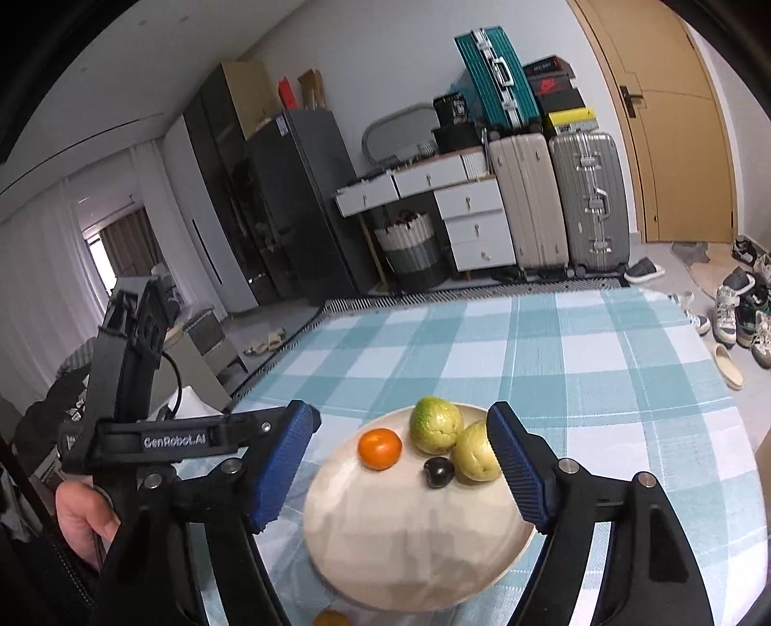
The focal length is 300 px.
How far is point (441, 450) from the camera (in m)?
0.245
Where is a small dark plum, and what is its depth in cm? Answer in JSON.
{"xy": [439, 472], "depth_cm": 22.8}
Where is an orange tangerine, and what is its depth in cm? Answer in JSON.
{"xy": [379, 448], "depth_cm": 25.9}
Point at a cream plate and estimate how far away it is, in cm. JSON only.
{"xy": [410, 540], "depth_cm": 19.6}
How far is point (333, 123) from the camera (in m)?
1.767
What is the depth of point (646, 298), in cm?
33.4
